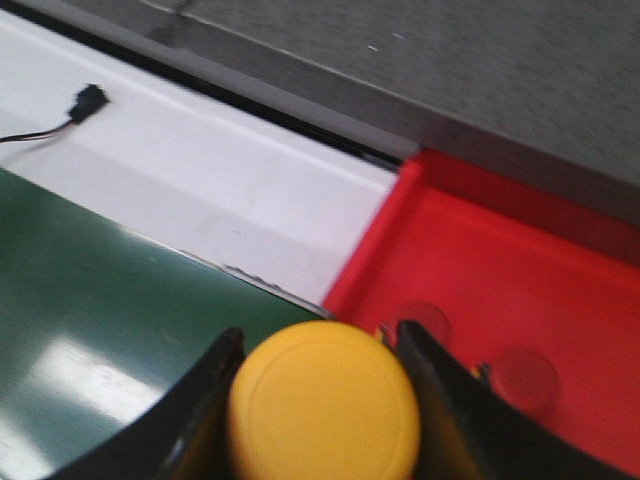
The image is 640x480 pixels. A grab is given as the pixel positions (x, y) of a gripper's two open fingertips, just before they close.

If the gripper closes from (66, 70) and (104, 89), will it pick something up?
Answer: No

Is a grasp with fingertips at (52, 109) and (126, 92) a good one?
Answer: Yes

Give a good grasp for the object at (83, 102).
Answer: [[72, 97], [101, 114]]

